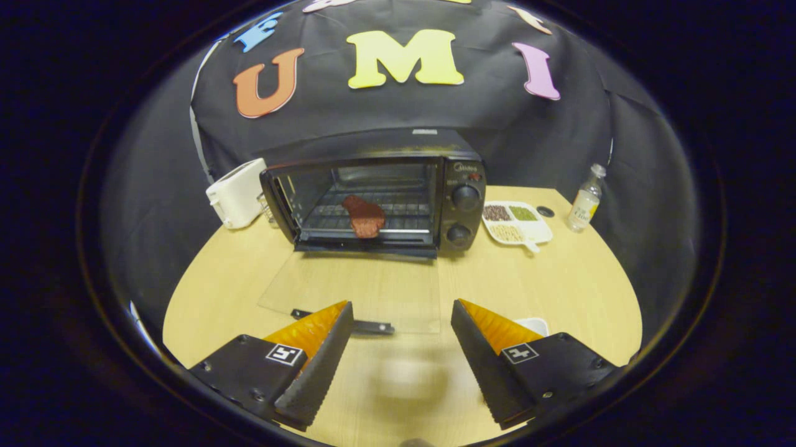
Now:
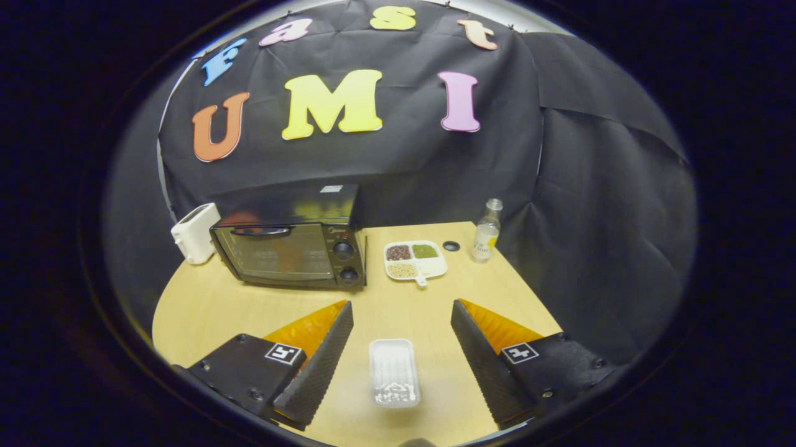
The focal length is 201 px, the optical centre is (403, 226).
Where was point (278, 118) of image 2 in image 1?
[341, 68]
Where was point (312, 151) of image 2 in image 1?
[384, 102]
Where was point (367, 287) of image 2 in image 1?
[469, 251]
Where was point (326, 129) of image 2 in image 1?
[401, 79]
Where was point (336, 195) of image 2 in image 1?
[436, 136]
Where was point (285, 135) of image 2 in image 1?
[352, 84]
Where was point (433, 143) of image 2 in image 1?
[517, 104]
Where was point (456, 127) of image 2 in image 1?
[538, 92]
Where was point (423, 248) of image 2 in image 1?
[521, 211]
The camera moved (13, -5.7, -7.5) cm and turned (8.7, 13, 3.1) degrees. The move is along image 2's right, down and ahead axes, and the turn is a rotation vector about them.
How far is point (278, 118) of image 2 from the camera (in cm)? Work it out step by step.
In image 1: (341, 68)
Lens distortion: too large to triangulate
Depth by eye ≈ 50.7 cm
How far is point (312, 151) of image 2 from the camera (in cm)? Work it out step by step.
In image 1: (384, 102)
Lens distortion: too large to triangulate
Depth by eye ≈ 60.9 cm
